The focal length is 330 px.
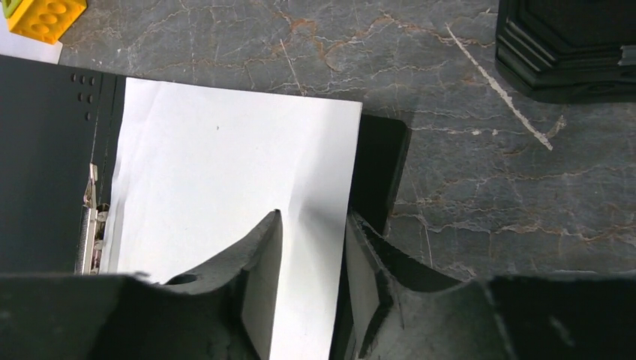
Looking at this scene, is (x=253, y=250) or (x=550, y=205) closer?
(x=253, y=250)

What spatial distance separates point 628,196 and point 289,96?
15.3 centimetres

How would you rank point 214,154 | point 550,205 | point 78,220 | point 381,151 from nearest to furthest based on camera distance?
point 550,205 → point 381,151 → point 214,154 → point 78,220

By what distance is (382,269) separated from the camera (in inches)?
3.15

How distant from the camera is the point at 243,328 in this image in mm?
71

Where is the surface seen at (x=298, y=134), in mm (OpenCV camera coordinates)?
(-10, -26, 179)

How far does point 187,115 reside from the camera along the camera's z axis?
21.9 centimetres

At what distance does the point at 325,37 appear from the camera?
17.2cm

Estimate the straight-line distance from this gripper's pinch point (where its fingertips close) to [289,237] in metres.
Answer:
0.038

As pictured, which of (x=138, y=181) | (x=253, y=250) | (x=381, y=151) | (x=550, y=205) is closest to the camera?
(x=253, y=250)

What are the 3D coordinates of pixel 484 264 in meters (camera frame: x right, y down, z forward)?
(0.072, 0.035, 0.137)

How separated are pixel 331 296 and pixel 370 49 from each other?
128 mm

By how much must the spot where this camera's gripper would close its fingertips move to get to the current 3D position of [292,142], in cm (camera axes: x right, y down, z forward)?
(-1.1, -3.8, 3.1)

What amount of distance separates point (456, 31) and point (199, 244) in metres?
0.191

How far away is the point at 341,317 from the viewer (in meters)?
0.168

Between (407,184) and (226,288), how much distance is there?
0.109m

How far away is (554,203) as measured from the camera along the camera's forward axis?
0.126m

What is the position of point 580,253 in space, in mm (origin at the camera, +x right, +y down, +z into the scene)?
(101, 28, 122)

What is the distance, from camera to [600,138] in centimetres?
12.0

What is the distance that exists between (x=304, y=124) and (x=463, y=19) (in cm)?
8.9

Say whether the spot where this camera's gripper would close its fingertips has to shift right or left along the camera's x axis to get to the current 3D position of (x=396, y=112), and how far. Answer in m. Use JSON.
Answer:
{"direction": "right", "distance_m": 0.040}

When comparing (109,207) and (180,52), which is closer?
(180,52)

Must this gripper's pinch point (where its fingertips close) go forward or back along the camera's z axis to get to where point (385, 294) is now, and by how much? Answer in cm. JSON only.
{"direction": "back", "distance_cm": 8.5}

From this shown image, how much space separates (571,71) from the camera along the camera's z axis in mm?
85

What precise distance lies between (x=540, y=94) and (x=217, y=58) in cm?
17.8

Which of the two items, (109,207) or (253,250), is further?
(109,207)

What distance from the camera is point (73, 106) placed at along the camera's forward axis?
28.4 centimetres
